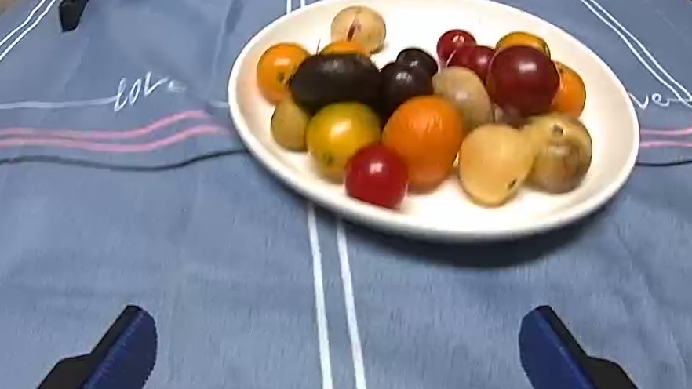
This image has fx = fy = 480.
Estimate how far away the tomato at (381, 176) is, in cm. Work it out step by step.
True size ≈ 2.9 cm
Edge pixels: (348, 164), (407, 185)
Size in the image = √((407 − 348)² + (185 − 164)²) = 63 px
Distance = focal length × true size / size in the image = 480 × 2.9 / 63 = 22.1 cm
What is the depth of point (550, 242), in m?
0.229
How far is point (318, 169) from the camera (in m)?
0.244
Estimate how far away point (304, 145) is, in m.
0.252
